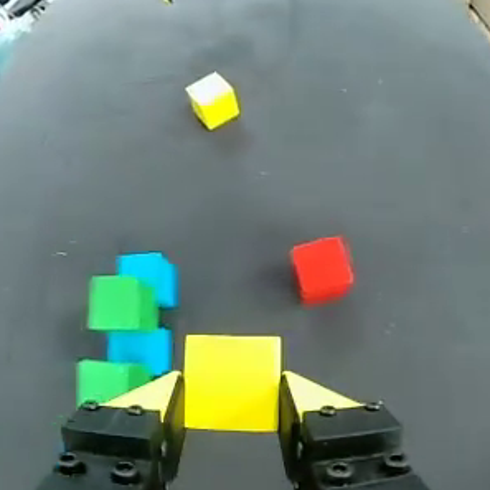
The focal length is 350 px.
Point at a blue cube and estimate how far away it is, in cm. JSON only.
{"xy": [154, 269], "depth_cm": 21.6}
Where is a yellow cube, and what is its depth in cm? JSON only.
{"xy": [231, 373], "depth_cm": 10.8}
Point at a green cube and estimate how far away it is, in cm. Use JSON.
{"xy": [121, 299], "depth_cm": 18.2}
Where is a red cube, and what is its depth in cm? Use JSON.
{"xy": [322, 266], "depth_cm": 19.7}
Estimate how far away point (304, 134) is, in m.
0.27
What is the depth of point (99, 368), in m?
0.17
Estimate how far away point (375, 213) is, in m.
0.23
